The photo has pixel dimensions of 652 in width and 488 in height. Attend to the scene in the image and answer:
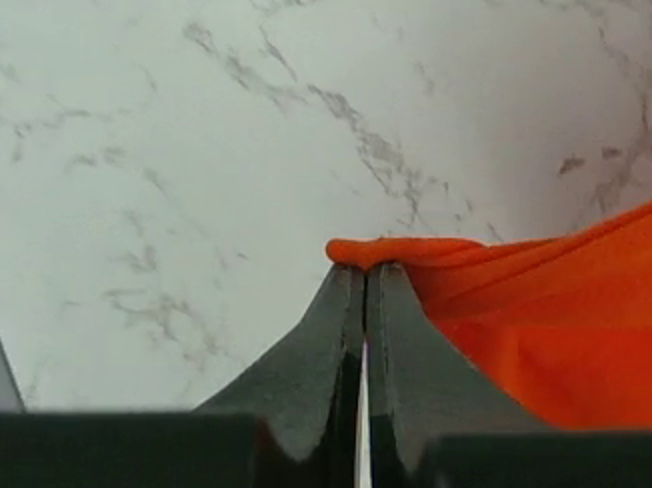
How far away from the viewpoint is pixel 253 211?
43.3cm

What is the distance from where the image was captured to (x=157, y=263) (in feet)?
1.487

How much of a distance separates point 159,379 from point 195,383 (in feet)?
0.074

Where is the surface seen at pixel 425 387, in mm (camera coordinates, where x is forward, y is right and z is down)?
(88, 11, 16)

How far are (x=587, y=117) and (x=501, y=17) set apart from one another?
6.7 cm

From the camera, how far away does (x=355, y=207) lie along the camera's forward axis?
0.413 m

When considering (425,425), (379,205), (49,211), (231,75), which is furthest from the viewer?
(49,211)

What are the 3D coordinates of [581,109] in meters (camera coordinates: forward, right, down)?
(0.373, 0.125, -0.066)

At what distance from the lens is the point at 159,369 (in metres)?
0.455

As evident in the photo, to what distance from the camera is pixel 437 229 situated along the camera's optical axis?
15.70 inches

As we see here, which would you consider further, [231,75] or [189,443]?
[231,75]

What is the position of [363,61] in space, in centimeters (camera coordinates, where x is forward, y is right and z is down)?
(41.0, 2.0, -9.7)

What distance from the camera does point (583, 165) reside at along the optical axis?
14.73 inches

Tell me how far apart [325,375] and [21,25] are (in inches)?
18.00

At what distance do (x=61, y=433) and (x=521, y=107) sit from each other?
372mm

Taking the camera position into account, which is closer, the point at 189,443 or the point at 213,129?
the point at 189,443

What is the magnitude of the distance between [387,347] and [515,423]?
26 mm

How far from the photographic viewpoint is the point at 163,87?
1.476 ft

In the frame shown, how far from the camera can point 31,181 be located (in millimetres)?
481

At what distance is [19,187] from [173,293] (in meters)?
0.122

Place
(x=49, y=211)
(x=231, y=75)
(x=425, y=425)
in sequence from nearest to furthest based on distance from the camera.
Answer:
(x=425, y=425)
(x=231, y=75)
(x=49, y=211)

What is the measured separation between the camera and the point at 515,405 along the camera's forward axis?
0.079 metres

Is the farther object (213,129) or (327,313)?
(213,129)
